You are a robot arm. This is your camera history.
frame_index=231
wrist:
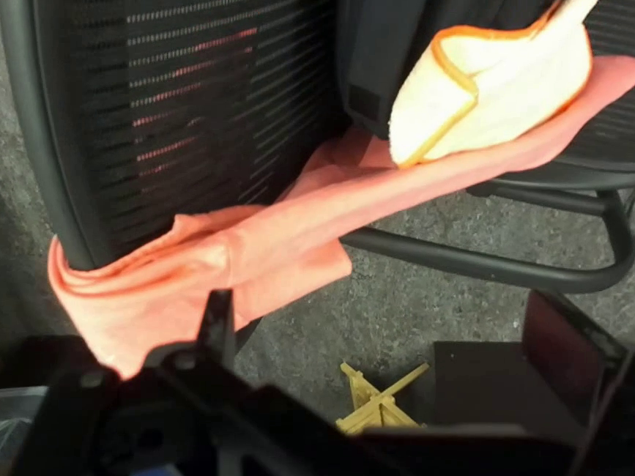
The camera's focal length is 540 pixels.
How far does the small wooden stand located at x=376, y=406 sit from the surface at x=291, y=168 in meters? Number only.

1.43

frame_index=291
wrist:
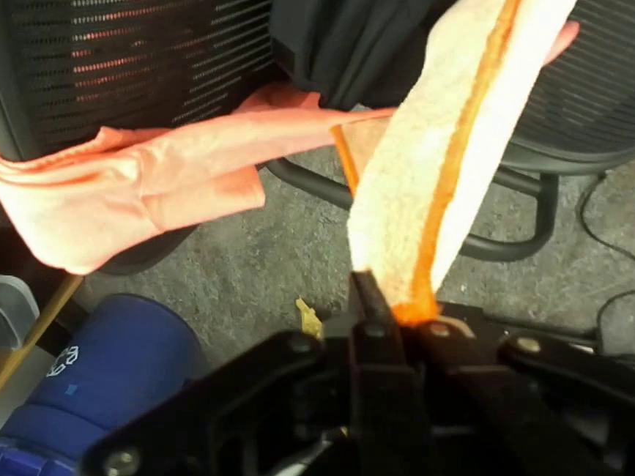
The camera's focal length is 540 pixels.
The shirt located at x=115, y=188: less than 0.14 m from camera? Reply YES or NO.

NO

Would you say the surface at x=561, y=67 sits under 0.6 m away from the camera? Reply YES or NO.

NO

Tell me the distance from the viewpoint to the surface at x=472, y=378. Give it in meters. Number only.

0.10

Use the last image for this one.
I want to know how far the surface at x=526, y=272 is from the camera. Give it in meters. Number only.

1.56

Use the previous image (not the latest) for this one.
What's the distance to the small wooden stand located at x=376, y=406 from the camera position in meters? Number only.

1.71

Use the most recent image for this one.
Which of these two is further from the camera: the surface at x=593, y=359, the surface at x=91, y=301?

surface at x=91, y=301

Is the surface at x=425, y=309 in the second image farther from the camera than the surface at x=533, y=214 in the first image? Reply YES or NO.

NO

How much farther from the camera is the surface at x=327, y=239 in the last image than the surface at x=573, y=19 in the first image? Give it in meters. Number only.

1.38

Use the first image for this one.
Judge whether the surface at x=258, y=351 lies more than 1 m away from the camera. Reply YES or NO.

YES

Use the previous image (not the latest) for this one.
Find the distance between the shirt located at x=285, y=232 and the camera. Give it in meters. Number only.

0.33

